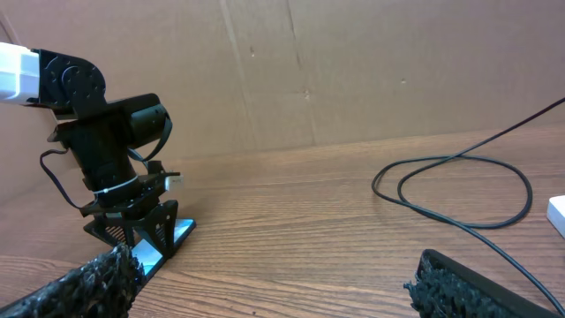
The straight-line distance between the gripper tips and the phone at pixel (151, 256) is 15 in.
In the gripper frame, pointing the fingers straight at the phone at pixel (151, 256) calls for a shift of 7 in to the left and 9 in down.
